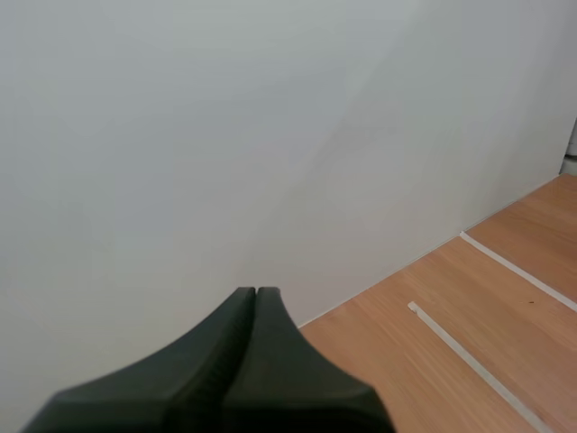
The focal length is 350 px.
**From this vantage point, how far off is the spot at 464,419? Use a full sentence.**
The camera sees the spot at 464,419 at a depth of 38.6 cm.

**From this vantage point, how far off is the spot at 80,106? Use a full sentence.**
The camera sees the spot at 80,106 at a depth of 24.7 cm.

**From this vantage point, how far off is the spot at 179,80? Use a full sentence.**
The camera sees the spot at 179,80 at a depth of 27.0 cm.

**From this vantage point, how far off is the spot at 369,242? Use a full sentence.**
The camera sees the spot at 369,242 at a depth of 49.5 cm.

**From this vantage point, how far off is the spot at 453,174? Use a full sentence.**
The camera sees the spot at 453,174 at a depth of 50.9 cm.

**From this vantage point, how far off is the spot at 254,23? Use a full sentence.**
The camera sees the spot at 254,23 at a depth of 27.5 cm.

